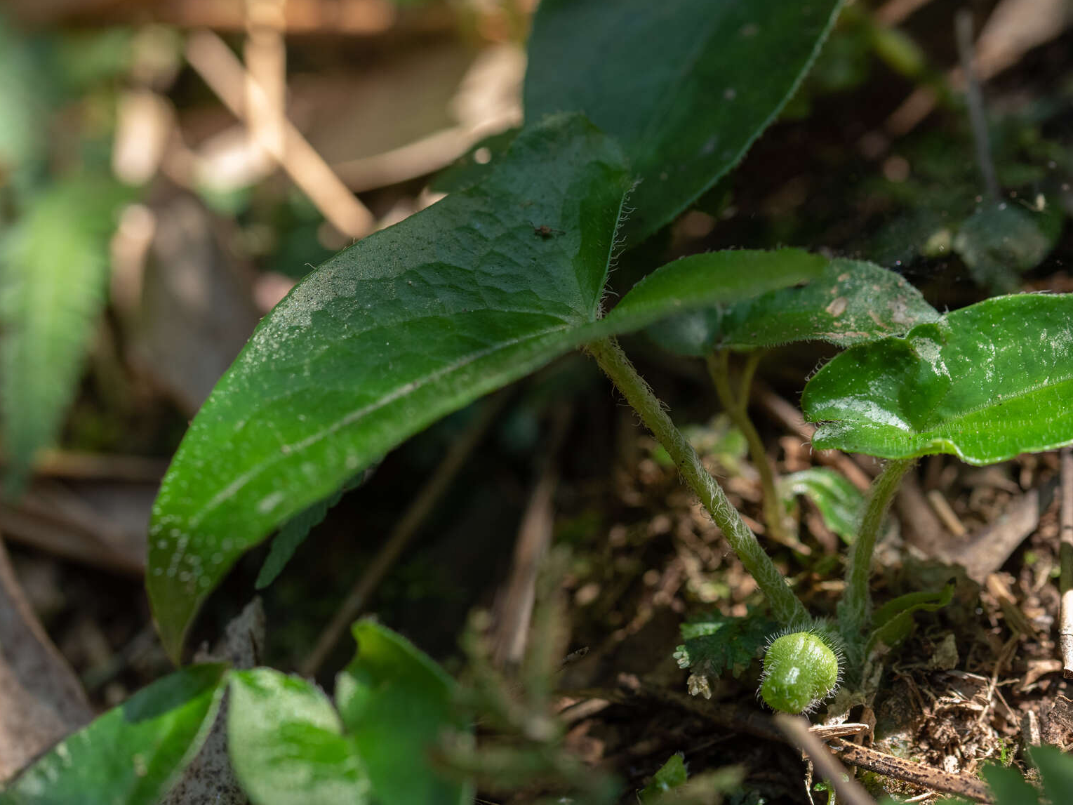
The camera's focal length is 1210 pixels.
distance from camera to the point at (1015, 330) - 11.6 centimetres
camera range to the small round seed pod - 11.3 centimetres
closest between the blurred fern frond at (49, 312) and the dark green leaf at (417, 347) - The dark green leaf
the blurred fern frond at (49, 312) distance from the dark green leaf at (417, 347) - 12.4 centimetres
